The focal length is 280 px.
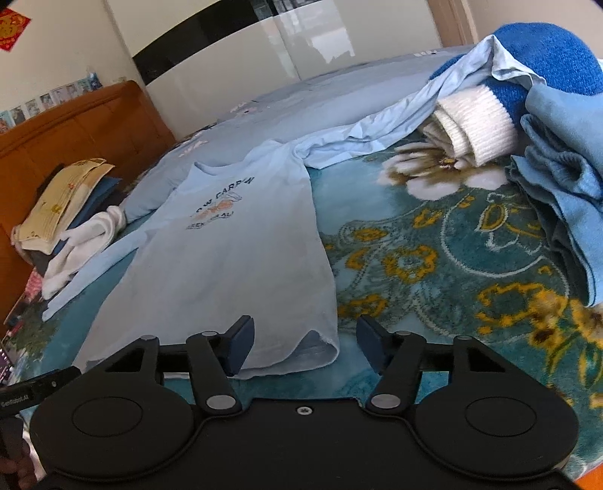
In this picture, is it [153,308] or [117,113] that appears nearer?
[153,308]

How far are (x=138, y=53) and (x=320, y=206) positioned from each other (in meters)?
2.279

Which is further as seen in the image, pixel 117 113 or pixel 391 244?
pixel 117 113

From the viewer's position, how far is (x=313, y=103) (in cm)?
53.0

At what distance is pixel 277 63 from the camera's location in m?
1.586

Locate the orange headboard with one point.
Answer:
(75, 124)

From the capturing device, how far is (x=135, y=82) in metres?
1.397

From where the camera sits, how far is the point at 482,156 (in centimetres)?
22.6

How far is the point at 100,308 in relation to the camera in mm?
319

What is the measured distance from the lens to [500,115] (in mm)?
204

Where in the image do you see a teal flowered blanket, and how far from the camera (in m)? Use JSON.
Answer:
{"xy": [433, 264], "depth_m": 0.177}

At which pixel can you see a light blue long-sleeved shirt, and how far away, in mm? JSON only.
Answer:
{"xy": [234, 256], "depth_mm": 275}

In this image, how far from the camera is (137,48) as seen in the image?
142.4 cm

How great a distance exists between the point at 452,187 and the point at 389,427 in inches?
9.34

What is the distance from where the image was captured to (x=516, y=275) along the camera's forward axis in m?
0.141

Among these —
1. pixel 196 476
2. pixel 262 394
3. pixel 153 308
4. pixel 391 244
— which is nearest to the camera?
pixel 196 476

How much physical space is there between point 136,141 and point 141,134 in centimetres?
9.6

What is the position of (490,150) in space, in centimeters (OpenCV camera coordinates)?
(18.1, -10.0, 22.0)

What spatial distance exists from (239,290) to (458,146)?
0.250 m

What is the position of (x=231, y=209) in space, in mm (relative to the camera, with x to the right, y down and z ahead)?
(-106, -61, 386)
